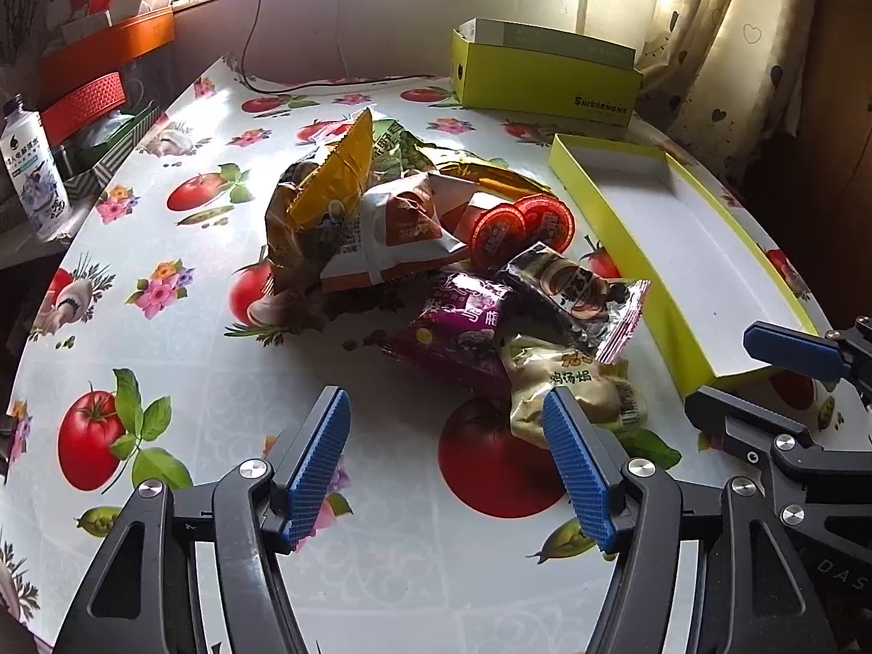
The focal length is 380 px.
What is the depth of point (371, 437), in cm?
16.9
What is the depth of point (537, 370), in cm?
17.7
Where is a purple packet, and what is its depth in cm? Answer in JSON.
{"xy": [450, 338], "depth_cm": 17.7}
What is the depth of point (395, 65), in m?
0.655
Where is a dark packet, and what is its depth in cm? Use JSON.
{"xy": [596, 310], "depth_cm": 20.3}
